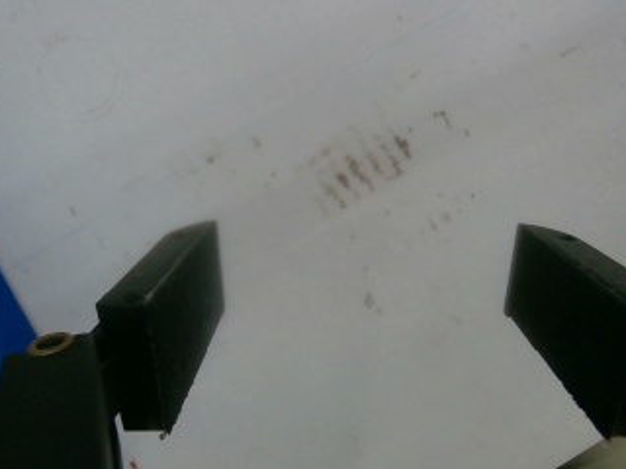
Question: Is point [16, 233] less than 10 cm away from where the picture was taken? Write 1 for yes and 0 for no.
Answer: 0

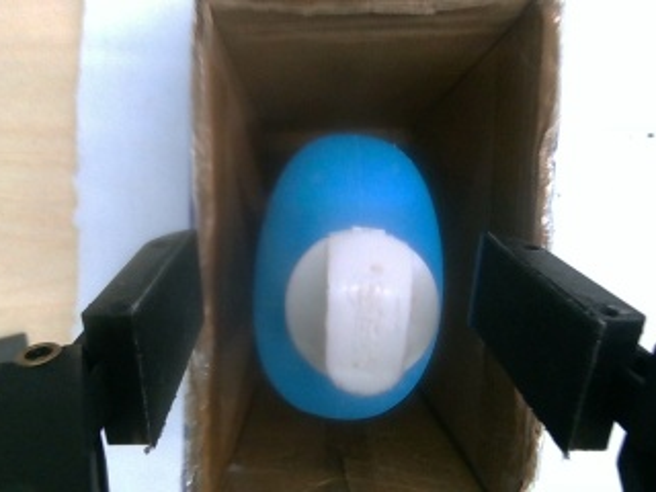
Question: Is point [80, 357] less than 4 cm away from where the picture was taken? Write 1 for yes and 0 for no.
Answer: 0

